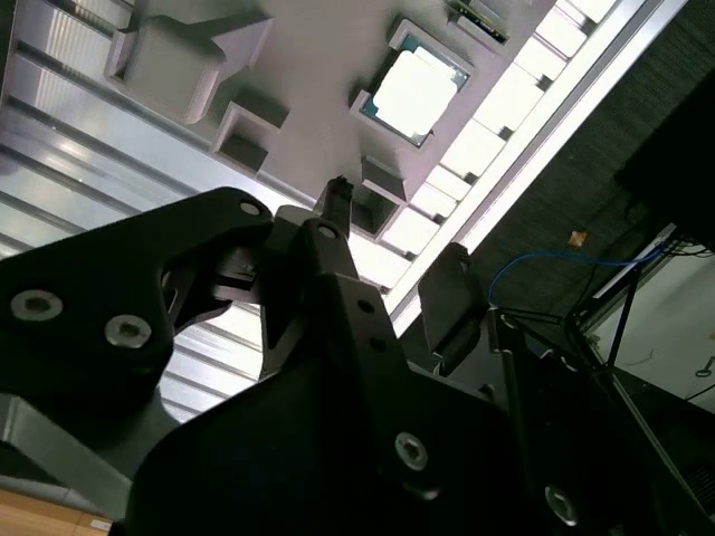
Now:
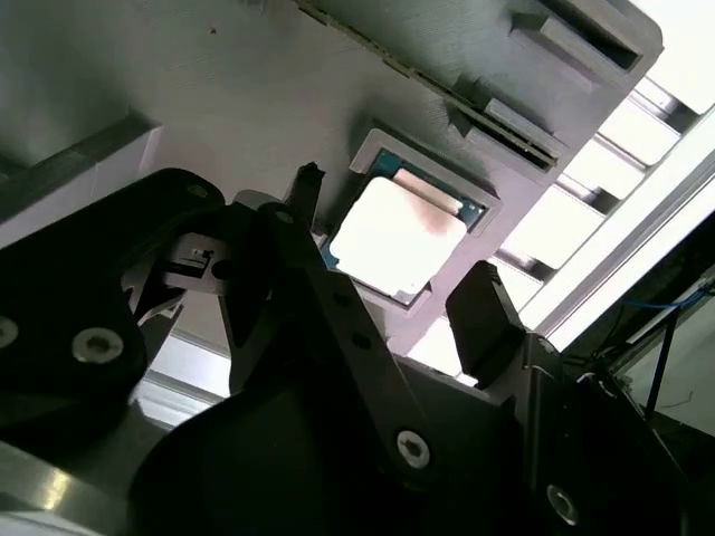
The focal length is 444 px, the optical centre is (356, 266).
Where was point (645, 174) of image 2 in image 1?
[566, 63]
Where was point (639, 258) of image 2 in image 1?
[566, 123]
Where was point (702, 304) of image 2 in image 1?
[661, 265]
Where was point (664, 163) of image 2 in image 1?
[577, 55]
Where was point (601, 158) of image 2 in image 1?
[539, 50]
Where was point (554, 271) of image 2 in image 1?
[512, 132]
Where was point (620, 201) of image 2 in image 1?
[552, 81]
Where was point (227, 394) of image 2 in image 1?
hidden
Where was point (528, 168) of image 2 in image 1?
[493, 43]
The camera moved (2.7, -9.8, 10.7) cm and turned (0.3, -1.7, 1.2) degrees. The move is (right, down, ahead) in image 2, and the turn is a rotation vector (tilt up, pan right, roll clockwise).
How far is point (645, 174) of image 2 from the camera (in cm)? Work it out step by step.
Match in image 1: (566, 63)
Lens distortion: small
Without the rotation = (566, 63) rotated by (-0.3, 1.7, -1.2) degrees = (577, 58)
Disparity in y = 58 - 174 = -116 px
Pixels from centre = 58 - 266 = -208 px
Depth = (focal length * move down - pixels from centre * move ahead) / disparity = (444 * (-9.8) - (-208) * 10.7) / (-116) = (-4351.2 - (-2225.6)) / (-116) = -2125.6 / (-116) = 18.3 cm
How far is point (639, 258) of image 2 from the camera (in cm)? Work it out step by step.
Match in image 1: (566, 123)
Lens distortion: small
Without the rotation = (566, 123) rotated by (-0.3, 1.7, -1.2) degrees = (579, 119)
Disparity in y = 119 - 258 = -139 px
Pixels from centre = 119 - 266 = -147 px
Depth = (focal length * move down - pixels from centre * move ahead) / disparity = (444 * (-9.8) - (-147) * 10.7) / (-139) = (-4351.2 - (-1572.9)) / (-139) = -2778.3 / (-139) = 20.0 cm
